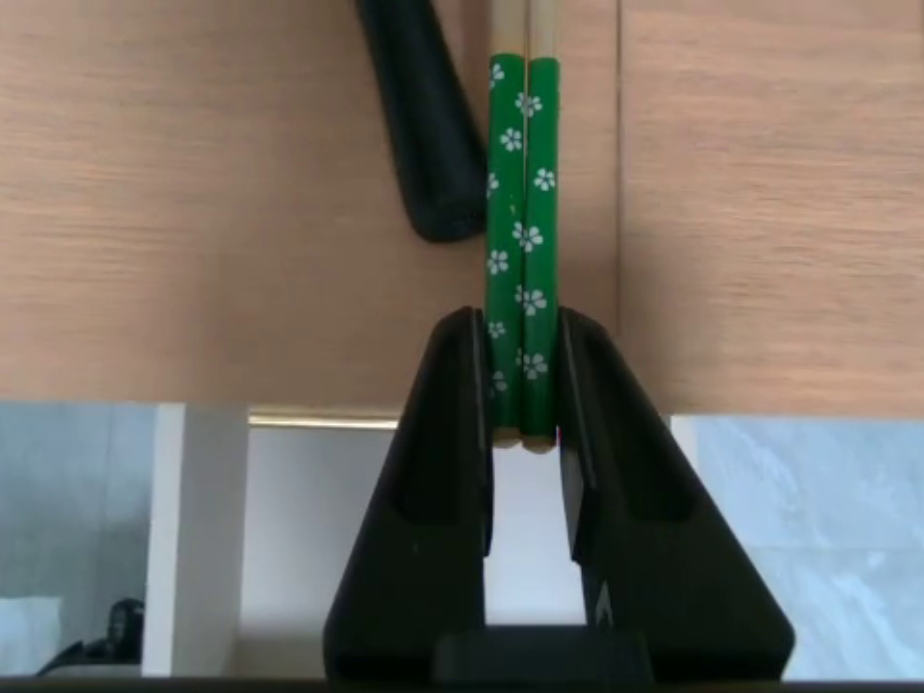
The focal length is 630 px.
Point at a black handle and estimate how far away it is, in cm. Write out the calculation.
Location: (432, 131)
Opposite edges: (387, 125), (469, 106)
Size in pixels = sqrt((469 - 387)^2 + (125 - 106)^2) = 84 px
Real size: about 1.9 cm
Distance = focal length * real size / size in pixels = 630 * 1.9 / 84 = 14.2 cm
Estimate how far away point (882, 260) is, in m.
0.143
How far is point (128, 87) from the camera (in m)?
0.143
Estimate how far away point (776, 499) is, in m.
0.909
